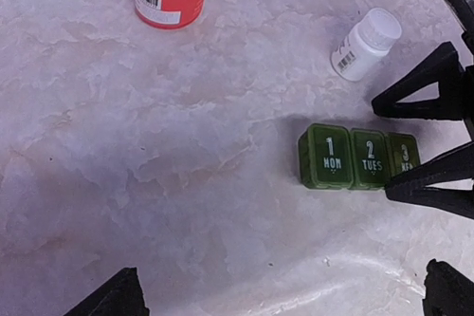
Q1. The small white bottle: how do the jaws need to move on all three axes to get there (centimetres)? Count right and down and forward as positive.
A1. (+6.4, -3.8, +16.8)

